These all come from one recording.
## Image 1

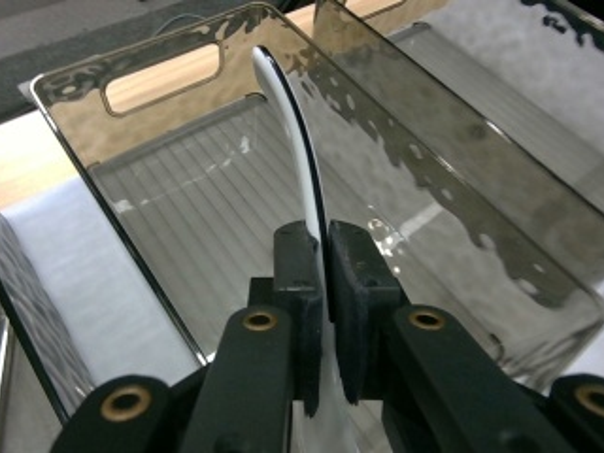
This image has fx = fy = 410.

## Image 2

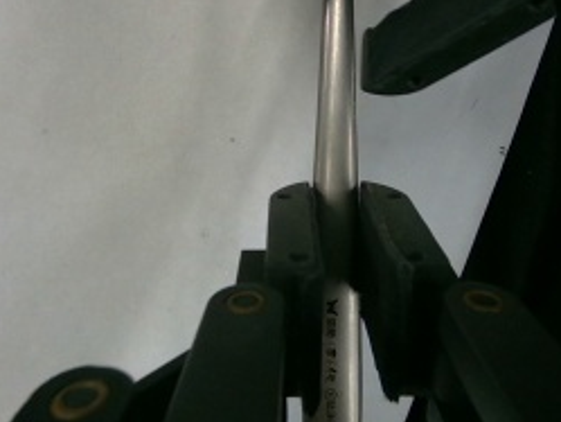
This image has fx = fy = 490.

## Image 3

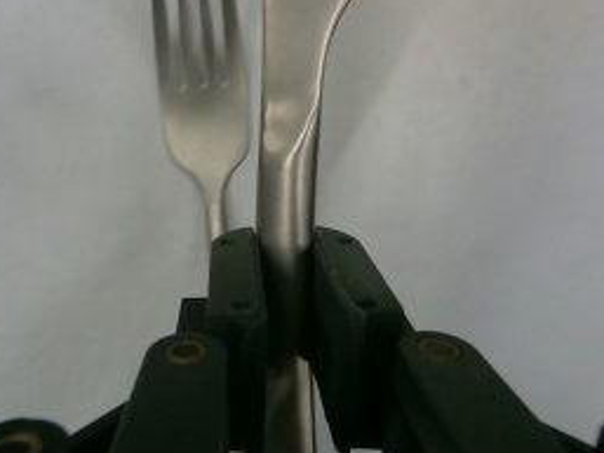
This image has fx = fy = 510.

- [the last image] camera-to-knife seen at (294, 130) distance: 9.0 cm.
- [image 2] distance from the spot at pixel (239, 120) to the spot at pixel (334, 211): 7.6 cm.
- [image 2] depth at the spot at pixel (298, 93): 15.7 cm.
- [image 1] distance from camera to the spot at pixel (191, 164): 28.5 cm.
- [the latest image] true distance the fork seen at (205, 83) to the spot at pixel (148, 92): 1.6 cm.
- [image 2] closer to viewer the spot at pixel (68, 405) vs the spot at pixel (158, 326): The spot at pixel (68, 405).
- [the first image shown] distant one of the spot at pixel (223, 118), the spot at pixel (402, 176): The spot at pixel (223, 118).
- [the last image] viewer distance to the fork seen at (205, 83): 14.0 cm.
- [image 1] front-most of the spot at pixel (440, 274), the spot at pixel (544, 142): The spot at pixel (440, 274).
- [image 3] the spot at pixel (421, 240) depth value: 14.6 cm.
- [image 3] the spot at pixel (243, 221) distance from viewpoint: 14.0 cm.
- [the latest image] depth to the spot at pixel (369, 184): 14.5 cm.
